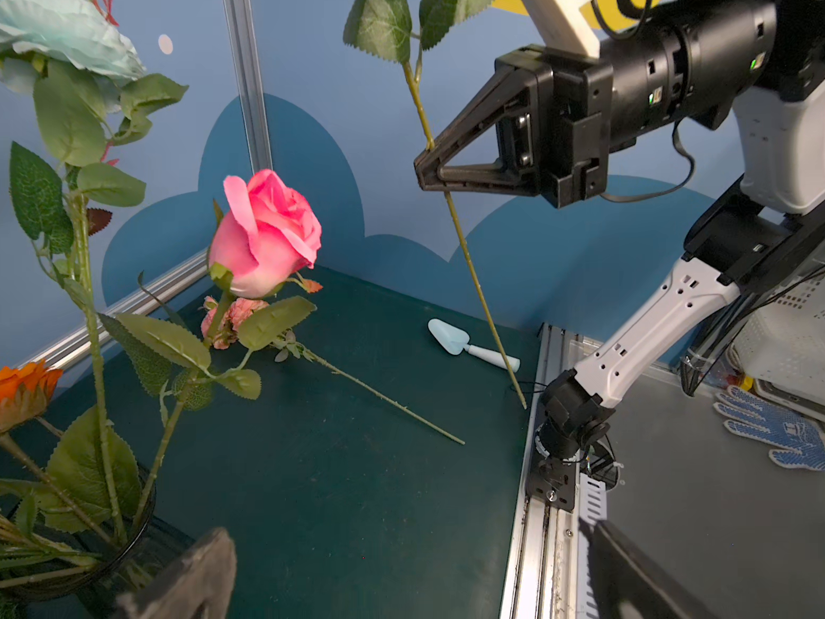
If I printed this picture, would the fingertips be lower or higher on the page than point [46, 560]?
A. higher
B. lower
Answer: A.
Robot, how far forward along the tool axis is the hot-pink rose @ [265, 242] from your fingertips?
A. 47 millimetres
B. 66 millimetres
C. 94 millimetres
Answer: C.
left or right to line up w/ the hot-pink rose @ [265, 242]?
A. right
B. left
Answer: B.
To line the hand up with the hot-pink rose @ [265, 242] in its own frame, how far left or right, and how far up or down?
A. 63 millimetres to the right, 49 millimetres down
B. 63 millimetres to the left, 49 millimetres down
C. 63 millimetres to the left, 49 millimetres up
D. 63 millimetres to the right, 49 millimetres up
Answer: C.
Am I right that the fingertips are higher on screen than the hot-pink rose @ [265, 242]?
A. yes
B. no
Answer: B.
